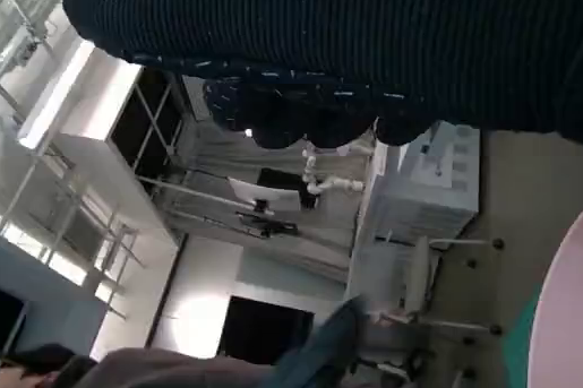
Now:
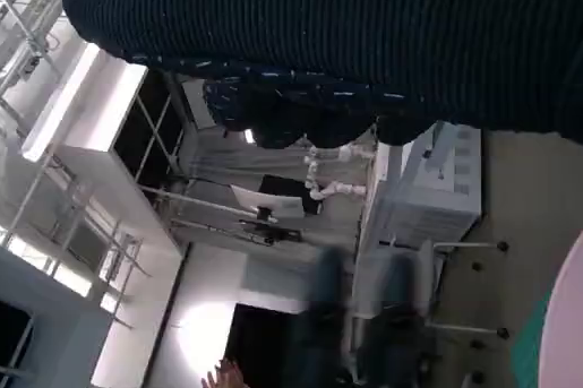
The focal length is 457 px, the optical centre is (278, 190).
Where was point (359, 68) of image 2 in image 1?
on the gripper
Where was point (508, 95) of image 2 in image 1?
on the gripper
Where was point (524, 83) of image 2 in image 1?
on the gripper
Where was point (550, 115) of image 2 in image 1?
on the gripper
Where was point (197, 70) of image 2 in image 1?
on the gripper
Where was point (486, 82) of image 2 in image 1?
on the gripper
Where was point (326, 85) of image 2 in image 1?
on the gripper
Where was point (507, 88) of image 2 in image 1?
on the gripper
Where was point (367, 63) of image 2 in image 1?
on the gripper
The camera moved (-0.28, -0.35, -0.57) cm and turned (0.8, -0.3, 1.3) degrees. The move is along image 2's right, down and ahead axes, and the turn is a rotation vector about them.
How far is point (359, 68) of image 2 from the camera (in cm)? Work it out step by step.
In image 1: it moves with the camera, so can't triangulate
Estimated depth ≈ 7.3 cm
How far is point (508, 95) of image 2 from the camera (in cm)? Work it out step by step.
In image 1: it moves with the camera, so can't triangulate
Estimated depth ≈ 6.5 cm
